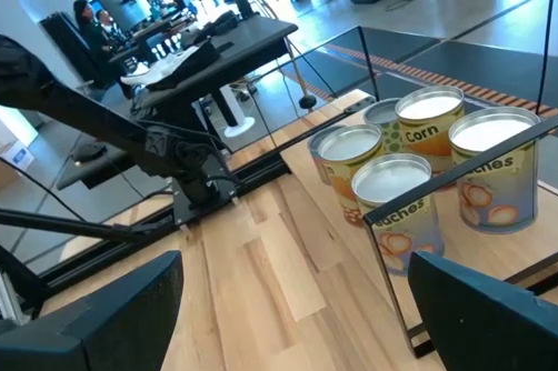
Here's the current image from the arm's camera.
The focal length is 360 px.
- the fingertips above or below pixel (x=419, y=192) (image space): below
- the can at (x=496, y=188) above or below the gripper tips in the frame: above
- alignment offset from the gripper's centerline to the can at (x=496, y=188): 18.9 cm right, then 4.2 cm down
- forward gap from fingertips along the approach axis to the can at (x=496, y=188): 20.2 cm
